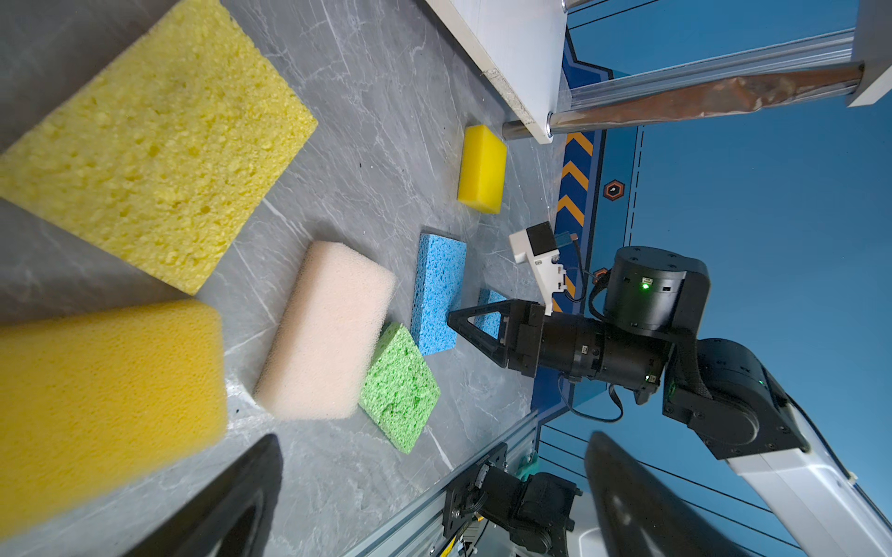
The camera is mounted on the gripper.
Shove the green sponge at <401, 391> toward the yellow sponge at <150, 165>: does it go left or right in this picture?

left

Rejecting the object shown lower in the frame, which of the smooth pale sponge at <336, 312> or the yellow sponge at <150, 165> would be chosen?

the yellow sponge

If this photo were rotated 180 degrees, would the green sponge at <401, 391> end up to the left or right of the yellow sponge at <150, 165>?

left

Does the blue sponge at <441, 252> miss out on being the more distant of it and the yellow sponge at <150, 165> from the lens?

no

